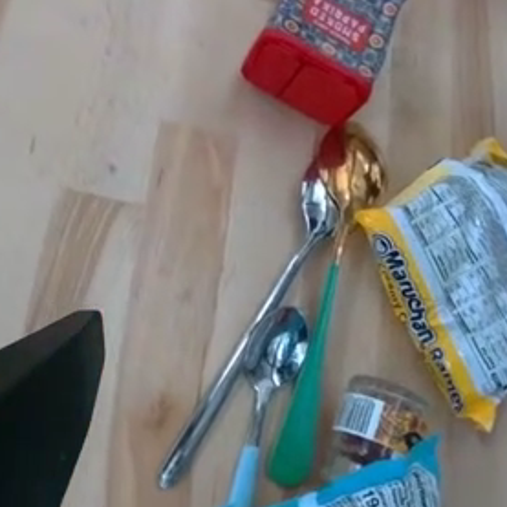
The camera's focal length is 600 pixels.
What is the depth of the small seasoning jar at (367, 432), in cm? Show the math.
Real size ≈ 3.7 cm
Endpoints: (334, 425), (416, 444)
Size in the image = √((416 - 334)² + (444 - 425)²) = 84 px
Distance from the camera = focal length · real size / size in the image = 600 · 3.7 / 84 = 26.4 cm
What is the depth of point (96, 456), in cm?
26.3
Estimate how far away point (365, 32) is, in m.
0.316
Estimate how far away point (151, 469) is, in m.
0.268
